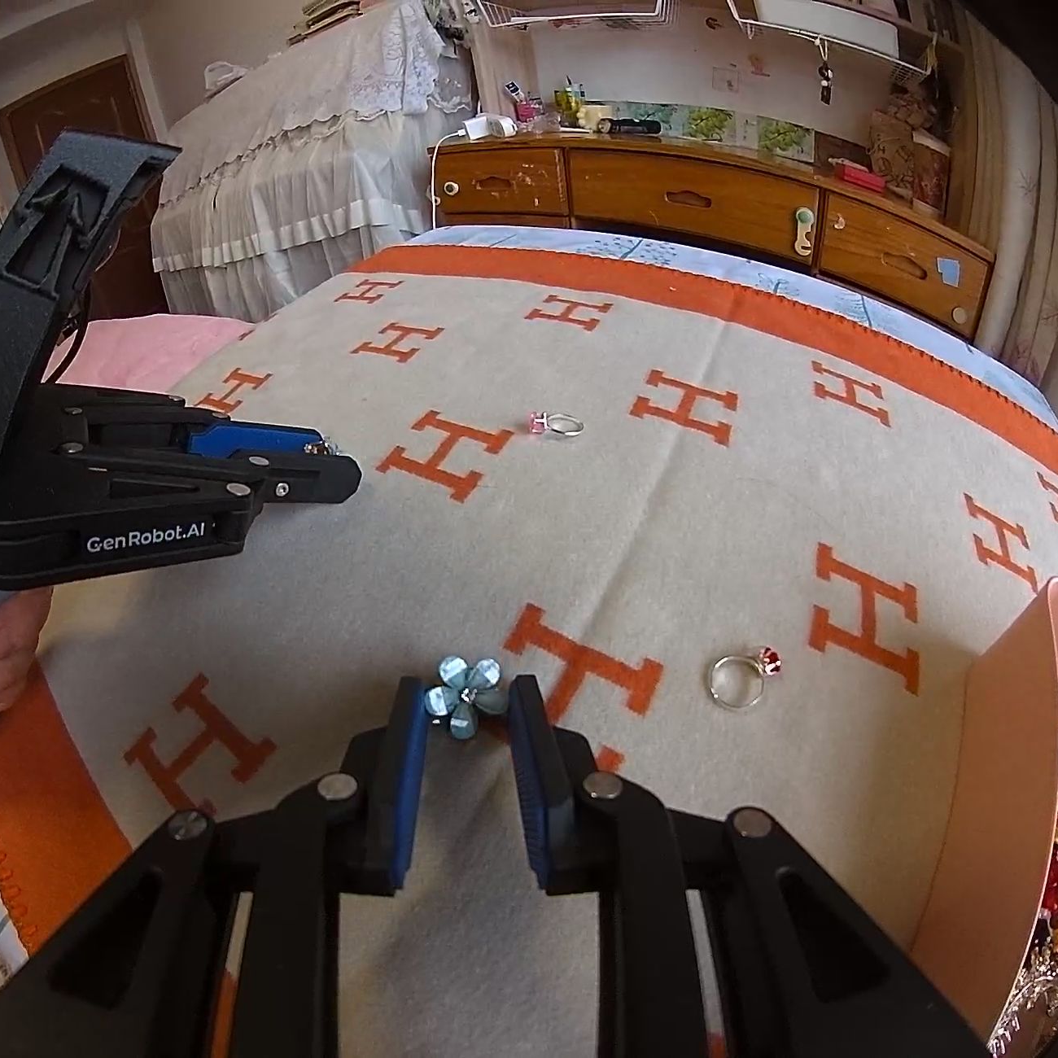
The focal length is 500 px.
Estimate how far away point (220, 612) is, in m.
0.167
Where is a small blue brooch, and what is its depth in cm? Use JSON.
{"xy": [466, 688], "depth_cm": 12.9}
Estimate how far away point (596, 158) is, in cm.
69.8
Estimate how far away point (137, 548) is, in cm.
10.5
